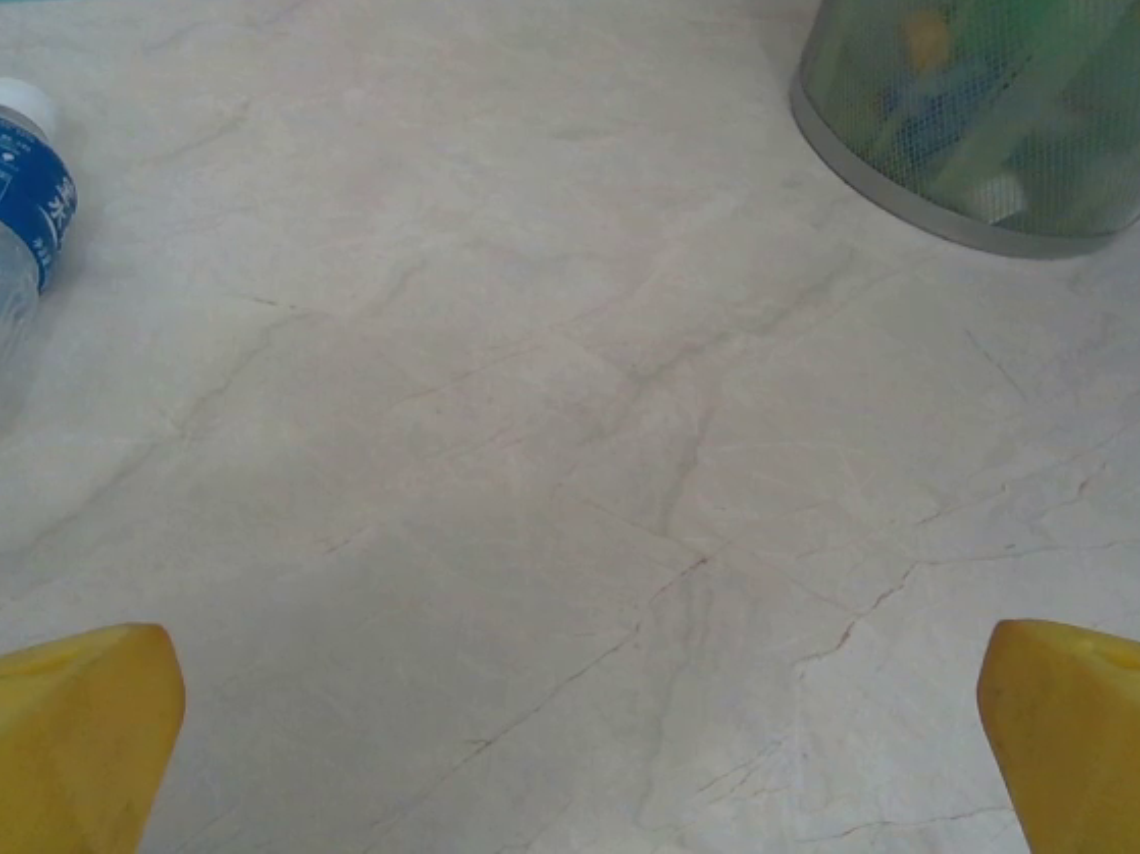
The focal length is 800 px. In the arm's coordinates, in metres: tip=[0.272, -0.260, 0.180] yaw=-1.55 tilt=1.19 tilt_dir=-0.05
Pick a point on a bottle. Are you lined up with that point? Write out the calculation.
Bottle: at (1, 186)
Going straight down, the gripper lands: below the picture
Error right in the picture: about -0.179 m
Error up in the picture: about 0.191 m
Picture right, in the arm's axes = (cos(yaw), sin(yaw)) = (cos(-1.55), sin(-1.55)) = (0.021, -1.000)
Picture up, in the arm's axes = (-sin(yaw), cos(yaw)) = (1.000, 0.021)
Move = error right * picture right + error up * picture up = -0.179 * (0.021, -1.000) + 0.191 * (1.000, 0.021) = (0.187, 0.183) m
Goal = tip + move = (0.272, -0.260) + (0.187, 0.183) = (0.459, -0.077) m
Distance to move = sqrt(0.187^2 + 0.183^2) = 0.262 m
Lined up (within 0.02 m)? 0.262 >= 0.02, so no
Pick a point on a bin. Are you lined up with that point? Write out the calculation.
Bin: at (1016, 70)
Going straight down, the gripper lands: below the picture
Error right in the picture: about 0.212 m
Error up in the picture: about 0.301 m
Picture right, in the arm's axes = (cos(yaw), sin(yaw)) = (cos(-1.55), sin(-1.55)) = (0.021, -1.000)
Picture up, in the arm's axes = (-sin(yaw), cos(yaw)) = (1.000, 0.021)
Move = error right * picture right + error up * picture up = 0.212 * (0.021, -1.000) + 0.301 * (1.000, 0.021) = (0.305, -0.206) m
Goal = tip + move = (0.272, -0.260) + (0.305, -0.206) = (0.577, -0.466) m
Distance to move = sqrt(0.305^2 + (-0.206)^2) = 0.368 m
Lined up (within 0.02 m)? 0.368 >= 0.02, so no
